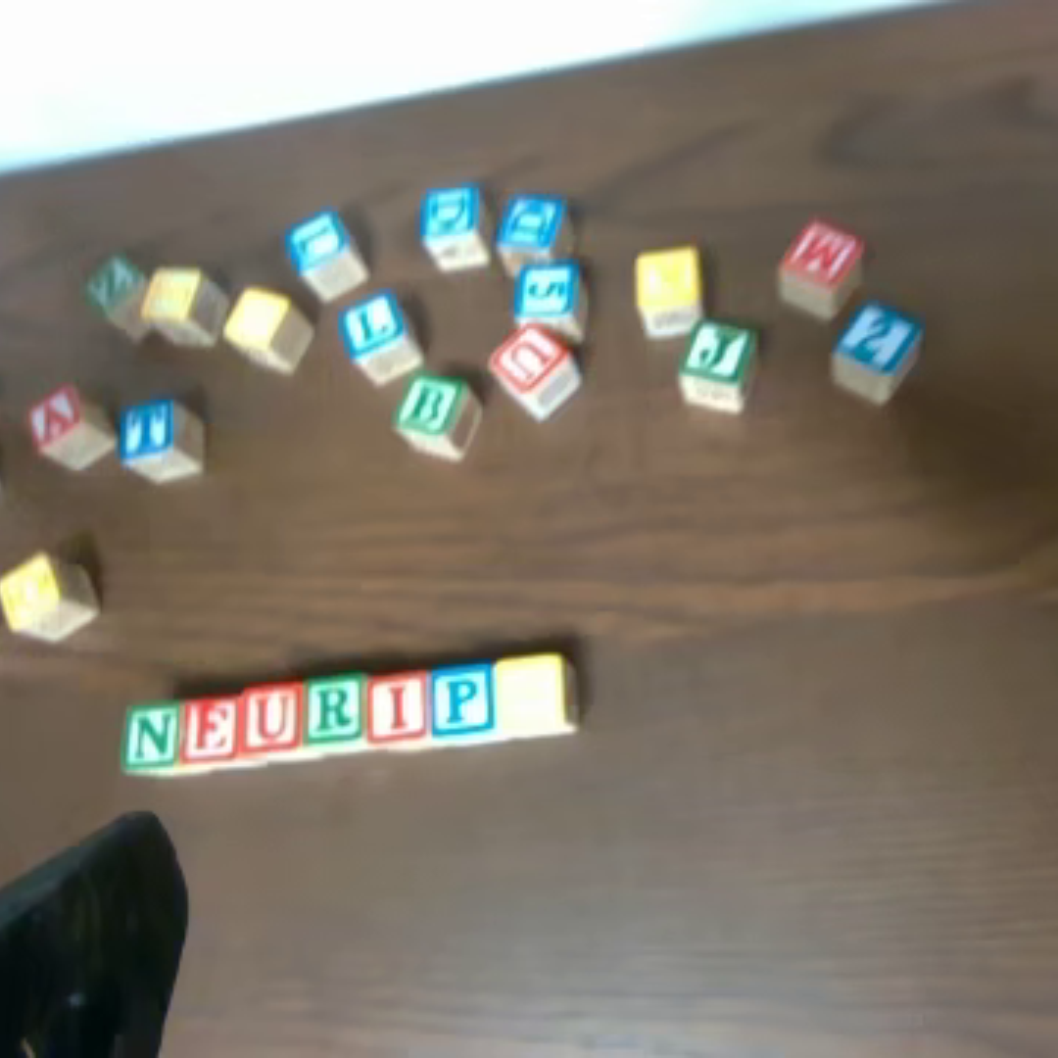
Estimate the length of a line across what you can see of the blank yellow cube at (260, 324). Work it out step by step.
Actual size ≈ 4.2 cm
Edge pixels: (233, 309), (304, 349)
Size in pixels = sqrt((304 - 233)^2 + (349 - 309)^2) = 81 px
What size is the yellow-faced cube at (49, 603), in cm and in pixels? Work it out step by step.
Actual size ≈ 4.1 cm
Edge pixels: (24, 562), (68, 632)
Size in pixels = sqrt((68 - 24)^2 + (632 - 562)^2) = 83 px
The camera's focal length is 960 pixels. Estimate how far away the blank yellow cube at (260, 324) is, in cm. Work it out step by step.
Distance from the camera = focal length * actual size / size in pixels = 960 * 4.2 / 81 = 49.8 cm
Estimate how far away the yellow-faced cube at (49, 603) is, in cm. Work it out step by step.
Distance from the camera = focal length * actual size / size in pixels = 960 * 4.1 / 83 = 47.4 cm
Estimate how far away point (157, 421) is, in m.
0.498
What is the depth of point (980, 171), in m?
0.495
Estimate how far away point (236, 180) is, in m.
0.587
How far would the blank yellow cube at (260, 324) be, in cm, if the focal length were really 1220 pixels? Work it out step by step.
Distance from the camera = focal length * actual size / size in pixels = 1220 * 4.2 / 81 = 63.3 cm
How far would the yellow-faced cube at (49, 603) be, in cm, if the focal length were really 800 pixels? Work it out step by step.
Distance from the camera = focal length * actual size / size in pixels = 800 * 4.1 / 83 = 39.5 cm
